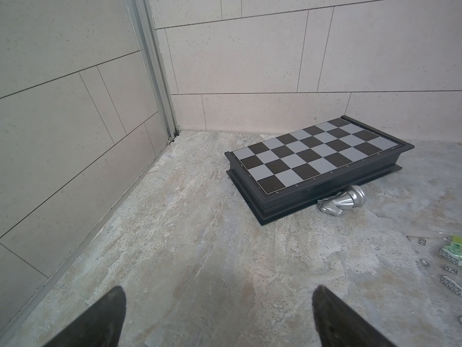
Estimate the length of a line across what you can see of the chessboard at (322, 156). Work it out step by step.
True span ≈ 25.0 cm
Opposite edges: (239, 190), (383, 132)
Apparent span = √((383 − 239)² + (190 − 132)²) = 155 px
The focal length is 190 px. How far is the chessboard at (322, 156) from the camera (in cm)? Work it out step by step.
Depth = focal length × true span ÷ apparent span = 190 × 25.0 ÷ 155 = 30.6 cm
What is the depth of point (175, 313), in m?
0.196
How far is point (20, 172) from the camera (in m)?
0.249
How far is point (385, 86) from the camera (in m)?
0.350
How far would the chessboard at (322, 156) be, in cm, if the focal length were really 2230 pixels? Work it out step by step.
Depth = focal length × true span ÷ apparent span = 2230 × 25.0 ÷ 155 = 359.7 cm
